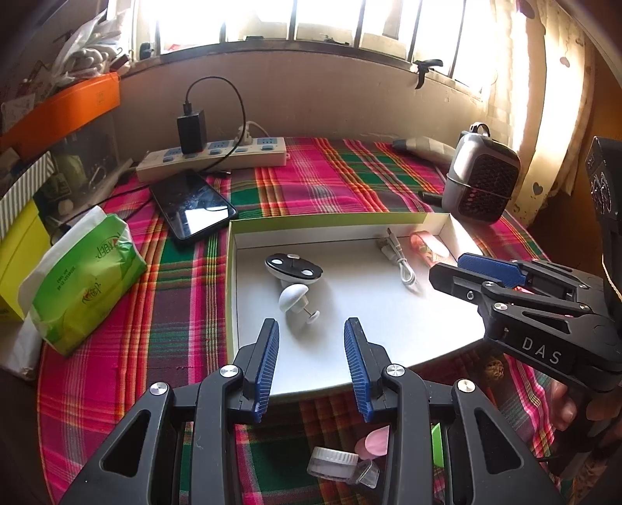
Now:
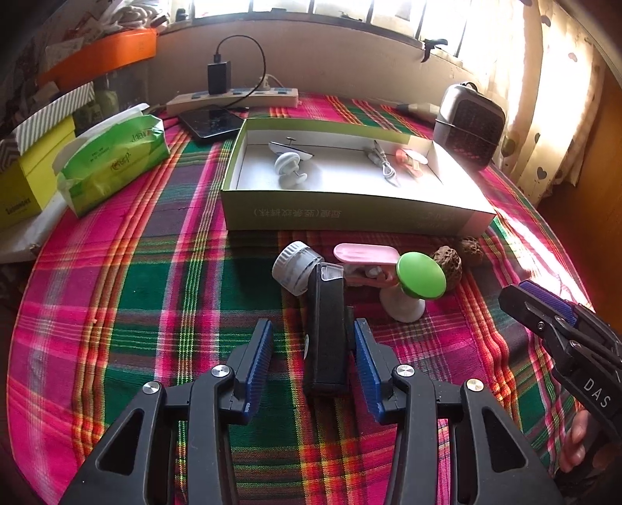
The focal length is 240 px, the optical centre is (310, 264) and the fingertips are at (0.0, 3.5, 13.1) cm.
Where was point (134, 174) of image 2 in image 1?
[111, 304]
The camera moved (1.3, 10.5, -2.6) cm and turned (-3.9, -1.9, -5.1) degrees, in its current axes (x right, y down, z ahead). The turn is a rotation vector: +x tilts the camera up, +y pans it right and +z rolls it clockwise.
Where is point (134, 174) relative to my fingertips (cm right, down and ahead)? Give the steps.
Match in image 1: (111, 304)
Lens distortion: too large to triangulate
Depth by eye: about 19.1 cm
Right of the camera: about -18.7 cm
Down from the camera: about -9.5 cm
Offset = (right, down, depth) - fingertips = (-18.7, -9.5, 19.1) - (0.0, 3.5, 13.1) = (-18.7, -13.0, 6.0) cm
Between the fingers? no
